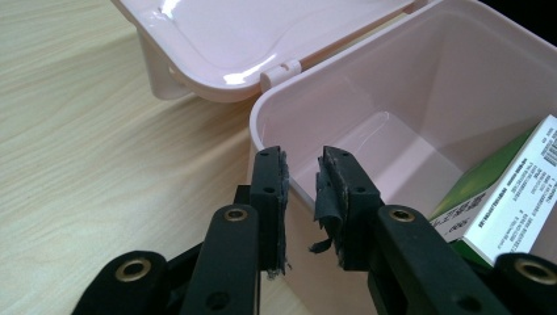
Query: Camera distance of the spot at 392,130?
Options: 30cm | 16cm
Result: 30cm
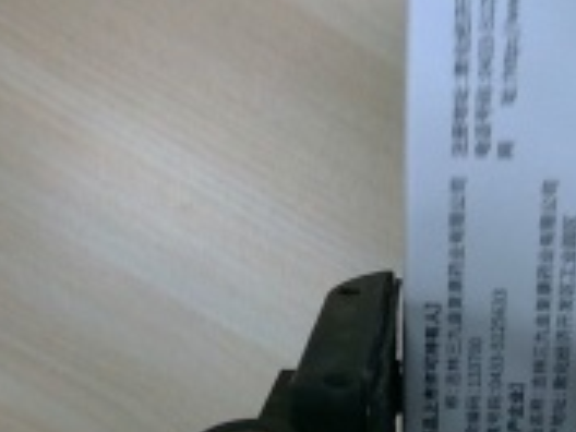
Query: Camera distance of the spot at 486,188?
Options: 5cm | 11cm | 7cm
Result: 7cm
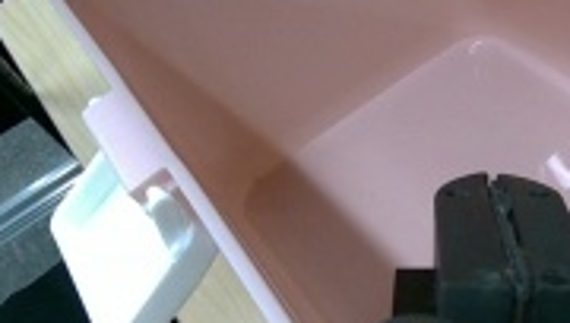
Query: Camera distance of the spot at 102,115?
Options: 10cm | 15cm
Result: 15cm
